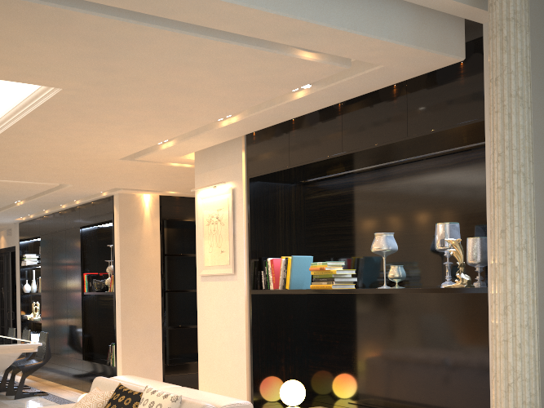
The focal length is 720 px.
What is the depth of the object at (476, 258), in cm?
445.7
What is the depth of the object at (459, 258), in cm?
427.8
